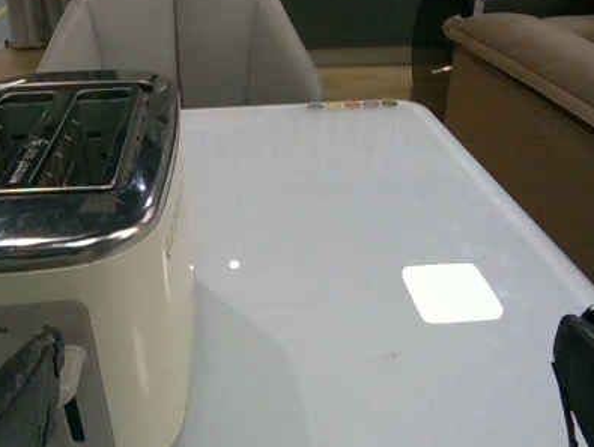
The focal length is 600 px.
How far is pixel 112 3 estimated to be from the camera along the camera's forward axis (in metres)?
0.999

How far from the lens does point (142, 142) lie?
33.5 centimetres

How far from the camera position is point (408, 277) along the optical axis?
558 millimetres

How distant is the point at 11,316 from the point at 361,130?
2.078ft

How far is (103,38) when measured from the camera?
997mm

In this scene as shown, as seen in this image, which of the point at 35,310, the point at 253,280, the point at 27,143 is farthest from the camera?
the point at 253,280

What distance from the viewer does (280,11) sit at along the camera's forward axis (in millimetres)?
1035

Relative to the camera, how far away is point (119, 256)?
0.863 feet

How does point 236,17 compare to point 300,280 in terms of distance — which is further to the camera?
point 236,17

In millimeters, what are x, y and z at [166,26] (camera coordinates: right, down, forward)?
(-235, -353, 1041)

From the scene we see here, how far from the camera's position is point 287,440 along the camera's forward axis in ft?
1.322

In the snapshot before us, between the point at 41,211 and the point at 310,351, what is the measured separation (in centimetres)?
26.6

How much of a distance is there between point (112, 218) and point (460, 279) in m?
0.376

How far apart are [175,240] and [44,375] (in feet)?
0.814

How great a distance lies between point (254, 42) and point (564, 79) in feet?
2.394

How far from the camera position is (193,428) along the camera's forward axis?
40.5 centimetres

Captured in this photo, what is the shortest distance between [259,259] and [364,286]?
10.2 centimetres

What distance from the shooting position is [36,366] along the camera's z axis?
3.42 inches

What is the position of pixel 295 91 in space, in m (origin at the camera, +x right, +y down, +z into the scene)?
(-0.004, -0.222, 1.000)

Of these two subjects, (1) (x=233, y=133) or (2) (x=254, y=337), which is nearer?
(2) (x=254, y=337)

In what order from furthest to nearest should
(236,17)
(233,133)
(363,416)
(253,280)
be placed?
1. (236,17)
2. (233,133)
3. (253,280)
4. (363,416)

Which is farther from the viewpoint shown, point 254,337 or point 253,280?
point 253,280

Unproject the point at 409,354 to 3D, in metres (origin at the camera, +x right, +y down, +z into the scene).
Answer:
(0.086, 0.101, 0.477)
